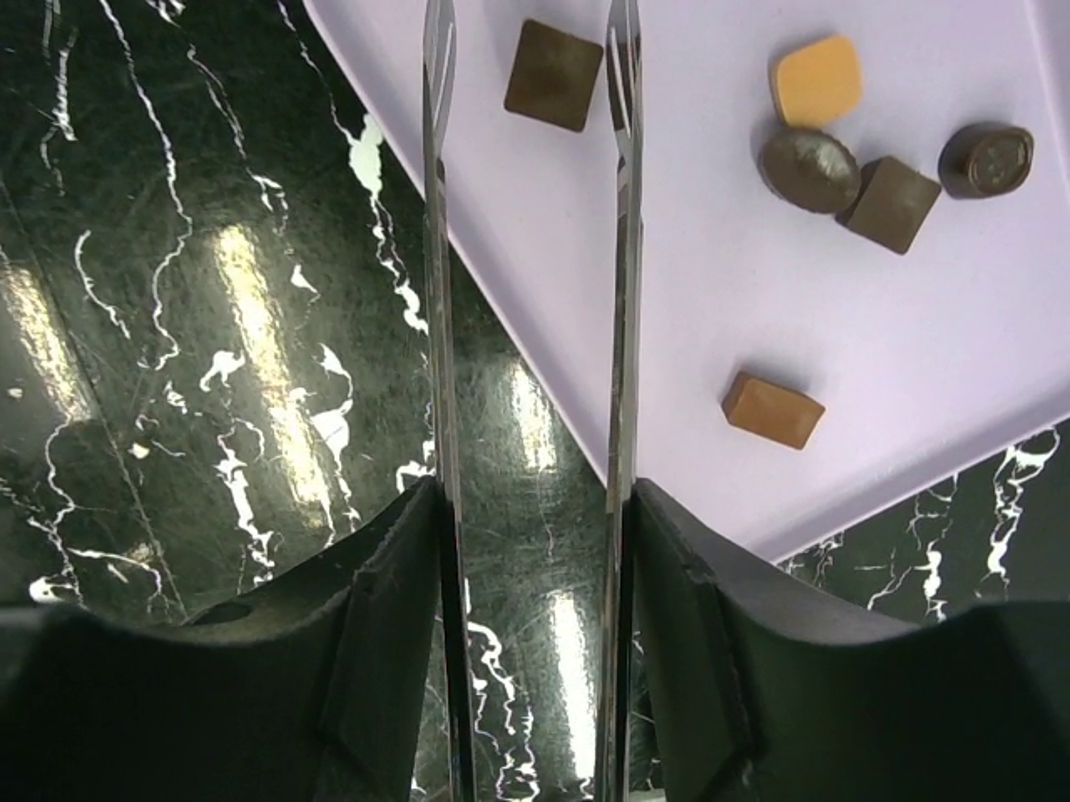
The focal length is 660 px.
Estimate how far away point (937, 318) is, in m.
0.267
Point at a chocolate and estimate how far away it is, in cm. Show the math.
Pixel: (554, 74)
Endpoints: (513, 64), (594, 86)
Apparent span = √((594 − 513)² + (86 − 64)²) = 84 px
Physical span ≈ 2.6 cm
Depth = focal length × physical span / apparent span = 660 × 2.6 / 84 = 20.4 cm
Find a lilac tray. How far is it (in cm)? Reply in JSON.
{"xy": [669, 316], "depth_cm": 25.8}
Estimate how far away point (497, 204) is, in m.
0.236
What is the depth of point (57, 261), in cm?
23.6
